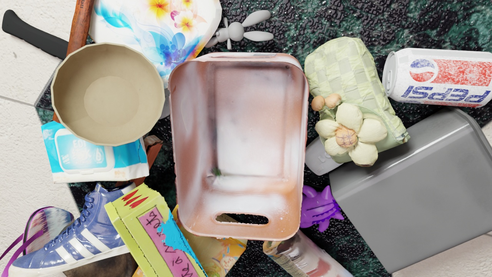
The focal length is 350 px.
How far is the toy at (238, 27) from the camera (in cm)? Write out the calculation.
Edge pixels: (204, 46), (271, 33)
Physical span ≈ 10.6 cm
Span in the image = √((271 - 204)² + (46 - 33)²) = 68 px
Distance = focal length · physical span / span in the image = 350 · 10.6 / 68 = 54.6 cm
